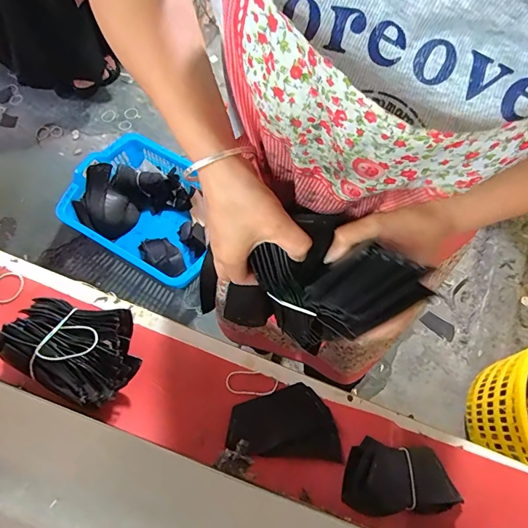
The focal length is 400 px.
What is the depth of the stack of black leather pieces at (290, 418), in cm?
49.4
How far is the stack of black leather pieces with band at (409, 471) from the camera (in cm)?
45.6
